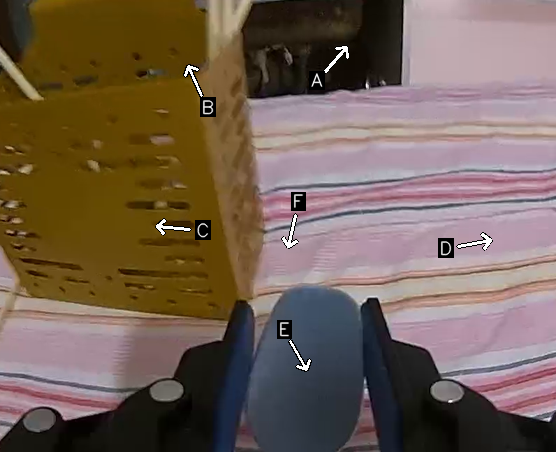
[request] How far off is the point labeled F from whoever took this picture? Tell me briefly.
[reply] Approximately 251 millimeters.
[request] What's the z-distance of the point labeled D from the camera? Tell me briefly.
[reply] About 231 millimeters.
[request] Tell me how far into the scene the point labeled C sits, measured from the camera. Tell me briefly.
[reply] Roughly 184 millimeters from the viewpoint.
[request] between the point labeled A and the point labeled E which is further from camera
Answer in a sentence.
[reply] The point labeled A sits farther back.
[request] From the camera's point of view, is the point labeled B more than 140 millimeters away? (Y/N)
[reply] Y
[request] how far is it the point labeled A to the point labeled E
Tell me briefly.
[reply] Approximately 1138 millimeters.
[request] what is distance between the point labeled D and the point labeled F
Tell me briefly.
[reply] Looks like 120 millimeters.
